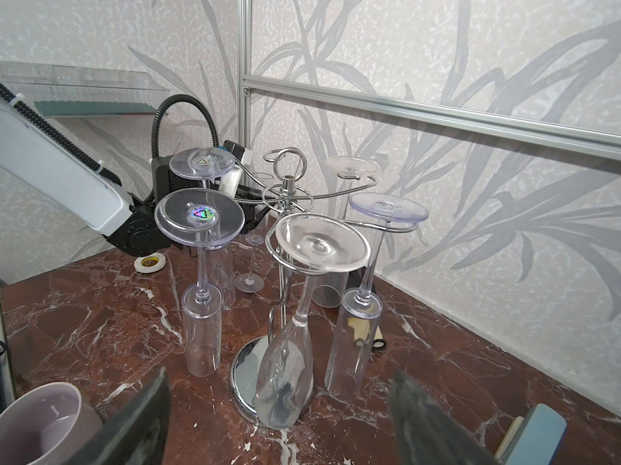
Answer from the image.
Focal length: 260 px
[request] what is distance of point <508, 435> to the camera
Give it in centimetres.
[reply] 44.2 centimetres
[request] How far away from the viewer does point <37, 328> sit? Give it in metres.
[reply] 0.435 metres
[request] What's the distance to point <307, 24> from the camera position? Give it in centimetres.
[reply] 67.8 centimetres
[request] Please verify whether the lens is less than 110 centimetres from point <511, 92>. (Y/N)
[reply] Y
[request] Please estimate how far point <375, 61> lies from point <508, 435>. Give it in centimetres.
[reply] 69.2 centimetres
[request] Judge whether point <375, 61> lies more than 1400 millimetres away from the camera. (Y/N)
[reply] N
